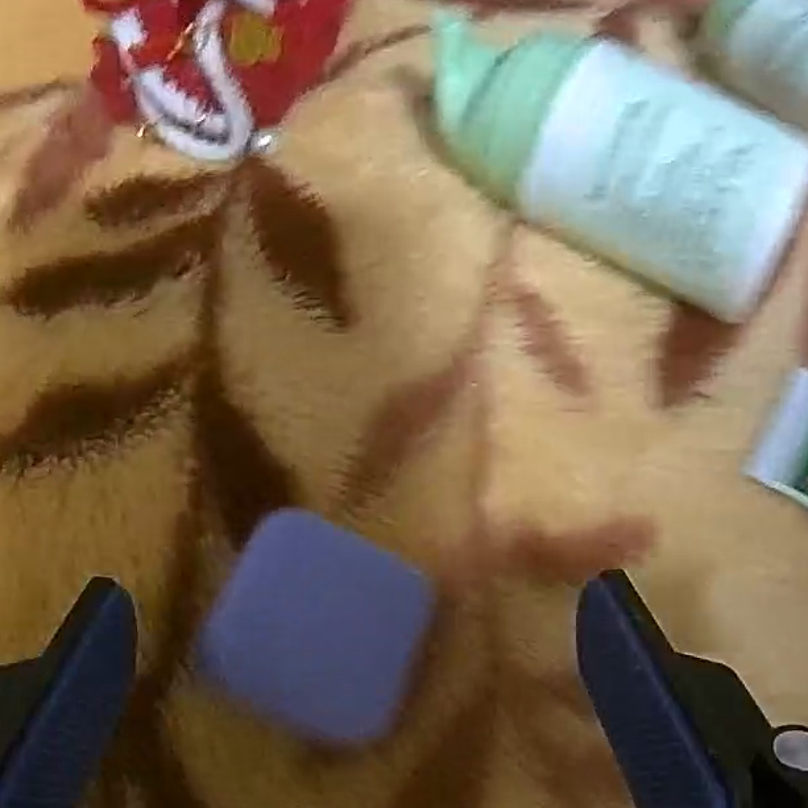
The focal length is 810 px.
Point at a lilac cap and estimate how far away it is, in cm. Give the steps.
Location: (314, 626)
Opposite edges: (227, 582), (409, 677)
Size in the image = sqrt((409 - 227)^2 + (677 - 582)^2) = 205 px
Physical size ≈ 3.0 cm
Distance = focal length * physical size / size in the image = 810 * 3.0 / 205 = 11.9 cm
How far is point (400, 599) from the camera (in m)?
0.120
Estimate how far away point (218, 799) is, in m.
0.110
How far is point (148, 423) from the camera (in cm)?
14.5
